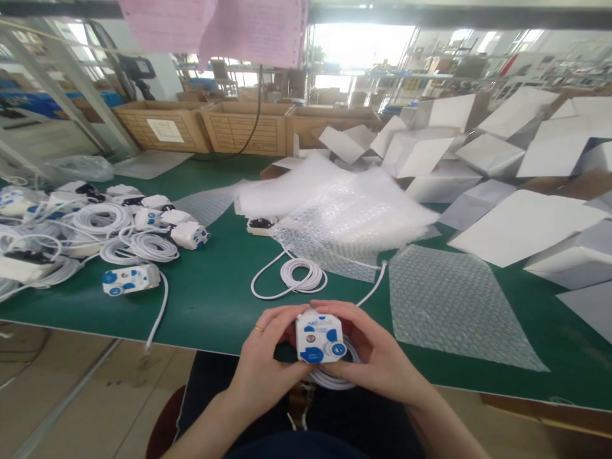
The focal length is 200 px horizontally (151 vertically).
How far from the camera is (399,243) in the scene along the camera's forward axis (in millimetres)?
401

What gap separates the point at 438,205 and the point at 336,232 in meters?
0.452

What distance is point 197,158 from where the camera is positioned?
0.868m

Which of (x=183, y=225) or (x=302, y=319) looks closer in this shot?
(x=302, y=319)

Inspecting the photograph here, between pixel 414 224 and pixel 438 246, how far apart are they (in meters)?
0.150

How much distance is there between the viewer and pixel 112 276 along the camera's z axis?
0.301 meters

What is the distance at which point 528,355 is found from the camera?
0.969ft

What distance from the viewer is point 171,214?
417 mm

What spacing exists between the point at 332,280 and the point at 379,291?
0.087 meters

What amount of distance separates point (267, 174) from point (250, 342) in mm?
556

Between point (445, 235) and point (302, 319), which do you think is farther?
point (445, 235)

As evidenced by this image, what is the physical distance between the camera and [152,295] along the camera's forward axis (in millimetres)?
336

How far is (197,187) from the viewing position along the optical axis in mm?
1055

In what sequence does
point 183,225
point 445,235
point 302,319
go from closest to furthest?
point 302,319
point 183,225
point 445,235

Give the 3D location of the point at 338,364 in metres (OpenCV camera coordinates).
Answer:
(0.035, 0.197, 0.220)

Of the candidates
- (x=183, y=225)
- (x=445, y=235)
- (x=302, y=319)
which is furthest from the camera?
(x=445, y=235)

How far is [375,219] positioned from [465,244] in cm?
22.5

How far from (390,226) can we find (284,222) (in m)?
0.191

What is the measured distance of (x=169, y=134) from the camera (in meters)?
0.749

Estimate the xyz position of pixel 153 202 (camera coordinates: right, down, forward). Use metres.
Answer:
(-0.347, -0.081, 0.446)

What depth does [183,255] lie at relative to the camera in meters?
0.409

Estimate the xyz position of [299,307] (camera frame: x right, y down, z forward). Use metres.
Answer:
(-0.009, 0.130, 0.249)
